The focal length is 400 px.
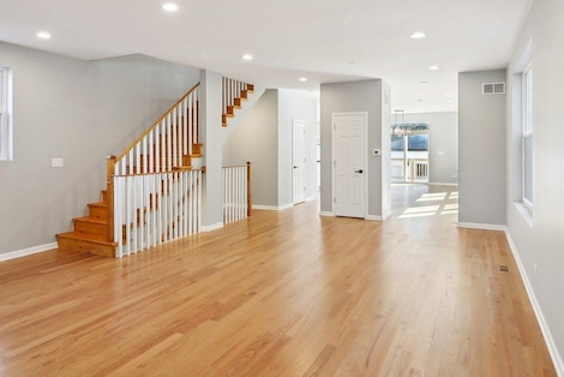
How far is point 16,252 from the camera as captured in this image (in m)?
5.09

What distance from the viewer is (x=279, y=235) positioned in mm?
6403

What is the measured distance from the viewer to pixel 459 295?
380cm

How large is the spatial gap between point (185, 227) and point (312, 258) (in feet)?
7.82

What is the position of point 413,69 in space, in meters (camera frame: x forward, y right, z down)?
(6.55, 2.17, -1.99)

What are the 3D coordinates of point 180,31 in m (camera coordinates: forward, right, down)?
(4.36, -1.15, -1.78)

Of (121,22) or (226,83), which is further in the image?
(226,83)

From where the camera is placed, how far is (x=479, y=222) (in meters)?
6.90

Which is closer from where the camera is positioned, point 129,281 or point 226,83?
point 129,281

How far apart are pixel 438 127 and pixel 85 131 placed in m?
12.8

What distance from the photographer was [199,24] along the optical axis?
411cm

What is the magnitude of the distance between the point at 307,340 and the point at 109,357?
1343mm

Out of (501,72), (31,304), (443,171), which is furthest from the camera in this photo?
(443,171)

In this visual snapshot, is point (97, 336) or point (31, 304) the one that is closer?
point (97, 336)

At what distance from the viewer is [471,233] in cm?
653

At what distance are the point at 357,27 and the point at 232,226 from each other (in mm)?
4235

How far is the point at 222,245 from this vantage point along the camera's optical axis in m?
5.76

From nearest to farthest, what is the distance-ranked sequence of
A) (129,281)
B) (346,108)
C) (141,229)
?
(129,281), (141,229), (346,108)

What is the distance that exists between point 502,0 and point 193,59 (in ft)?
13.0

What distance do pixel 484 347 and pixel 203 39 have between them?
4.13 meters

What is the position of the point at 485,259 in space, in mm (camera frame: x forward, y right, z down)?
(5017, 2488, 866)

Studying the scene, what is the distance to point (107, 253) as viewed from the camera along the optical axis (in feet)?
16.9

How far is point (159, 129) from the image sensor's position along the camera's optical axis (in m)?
6.10
